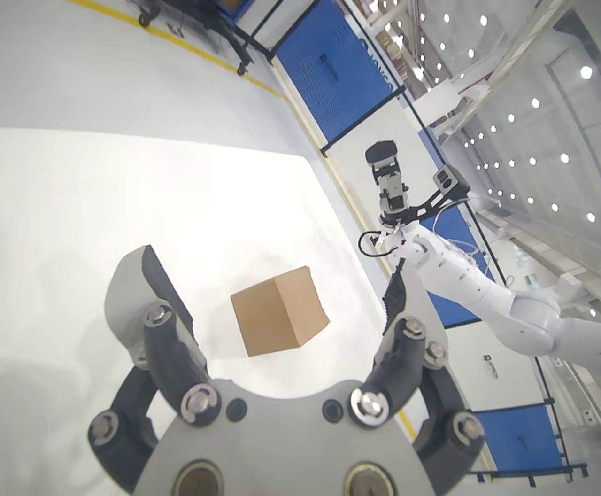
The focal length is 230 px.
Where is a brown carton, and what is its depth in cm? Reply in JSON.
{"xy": [280, 312], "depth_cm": 24.5}
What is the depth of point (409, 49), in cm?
401.2
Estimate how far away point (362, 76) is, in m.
2.514
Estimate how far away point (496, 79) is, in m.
3.346
